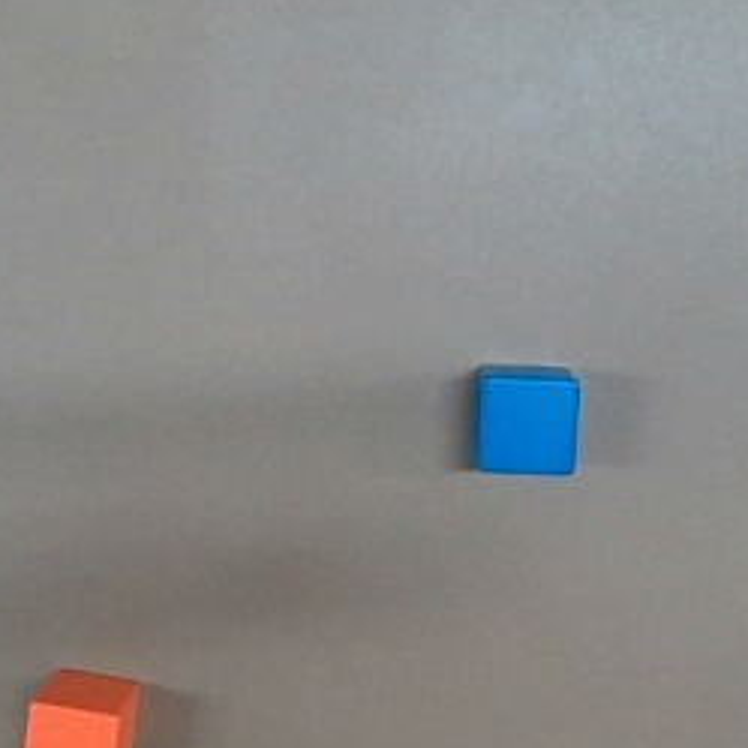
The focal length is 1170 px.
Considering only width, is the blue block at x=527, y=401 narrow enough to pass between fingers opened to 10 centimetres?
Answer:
Yes.
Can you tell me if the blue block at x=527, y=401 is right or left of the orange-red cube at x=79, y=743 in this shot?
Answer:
Right.
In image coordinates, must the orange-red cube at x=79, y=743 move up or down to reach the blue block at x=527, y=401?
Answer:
Up.
